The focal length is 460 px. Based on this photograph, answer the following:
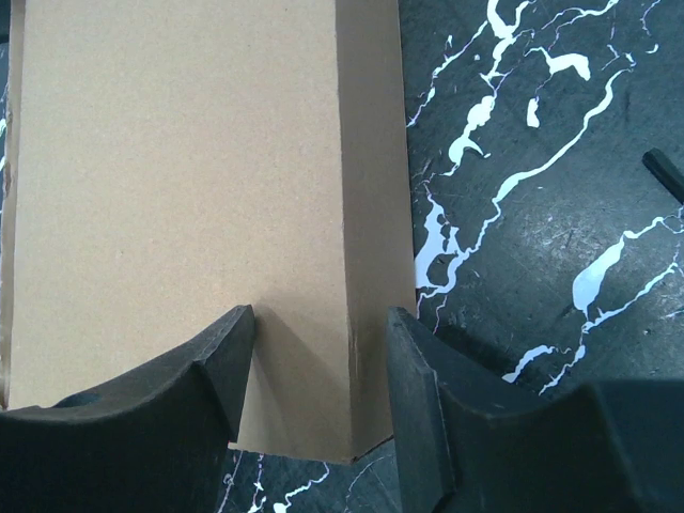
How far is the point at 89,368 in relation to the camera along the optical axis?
0.617 ft

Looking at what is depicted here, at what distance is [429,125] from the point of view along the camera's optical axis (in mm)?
192

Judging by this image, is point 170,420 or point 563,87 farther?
point 563,87

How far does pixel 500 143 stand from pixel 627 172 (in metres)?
0.04

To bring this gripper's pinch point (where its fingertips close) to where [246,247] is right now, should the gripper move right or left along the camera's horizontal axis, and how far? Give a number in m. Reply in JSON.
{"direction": "left", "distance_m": 0.024}

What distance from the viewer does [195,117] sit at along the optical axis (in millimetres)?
170

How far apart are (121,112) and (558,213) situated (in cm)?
17.7

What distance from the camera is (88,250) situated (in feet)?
0.64

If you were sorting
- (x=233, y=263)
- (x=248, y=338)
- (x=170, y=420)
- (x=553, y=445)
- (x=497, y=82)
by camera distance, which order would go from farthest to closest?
(x=497, y=82) > (x=233, y=263) > (x=248, y=338) > (x=170, y=420) > (x=553, y=445)

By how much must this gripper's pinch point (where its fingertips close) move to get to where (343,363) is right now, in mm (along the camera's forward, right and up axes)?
(-16, 8, -12)

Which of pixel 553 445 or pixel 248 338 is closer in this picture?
pixel 553 445

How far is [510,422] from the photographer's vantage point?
4.4 centimetres

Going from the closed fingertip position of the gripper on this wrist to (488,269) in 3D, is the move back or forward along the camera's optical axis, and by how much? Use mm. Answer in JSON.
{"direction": "forward", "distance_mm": 26}

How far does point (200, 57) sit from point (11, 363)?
16.7cm

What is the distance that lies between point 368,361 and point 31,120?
0.20 metres

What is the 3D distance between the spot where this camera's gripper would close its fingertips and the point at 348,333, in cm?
1.8

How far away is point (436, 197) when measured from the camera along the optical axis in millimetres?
188

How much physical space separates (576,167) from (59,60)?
23.2 centimetres

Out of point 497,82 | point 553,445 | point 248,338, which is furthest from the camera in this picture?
point 497,82

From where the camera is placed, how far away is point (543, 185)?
16.9cm

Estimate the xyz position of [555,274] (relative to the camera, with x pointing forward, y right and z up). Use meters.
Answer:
(0.164, 0.076, -0.006)

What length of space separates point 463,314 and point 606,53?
0.11 metres

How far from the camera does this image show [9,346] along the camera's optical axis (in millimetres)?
219

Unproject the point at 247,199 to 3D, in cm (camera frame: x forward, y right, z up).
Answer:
(15.5, -3.1, 1.9)

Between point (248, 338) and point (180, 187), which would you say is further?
point (180, 187)

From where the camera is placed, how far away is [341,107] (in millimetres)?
143

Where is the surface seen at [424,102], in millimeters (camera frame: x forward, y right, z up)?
(194, 35, 64)
